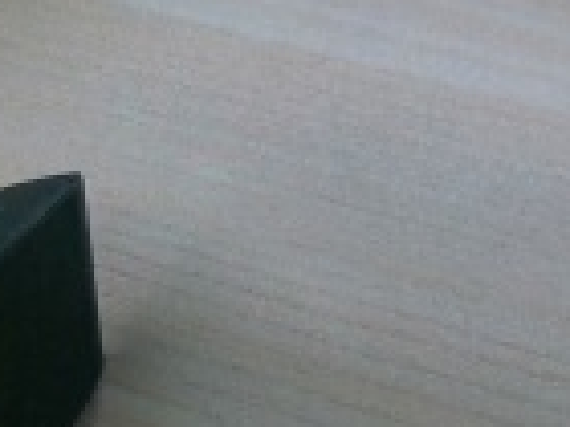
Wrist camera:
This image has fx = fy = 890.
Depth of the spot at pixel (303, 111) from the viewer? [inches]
About 2.7 in
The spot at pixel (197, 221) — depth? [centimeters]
About 6.5 cm
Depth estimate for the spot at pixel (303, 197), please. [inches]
About 2.5 in
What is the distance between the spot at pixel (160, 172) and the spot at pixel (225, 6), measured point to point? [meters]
About 0.016 m
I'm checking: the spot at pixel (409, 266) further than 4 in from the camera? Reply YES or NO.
NO
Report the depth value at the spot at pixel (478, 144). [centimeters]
About 6.5 cm
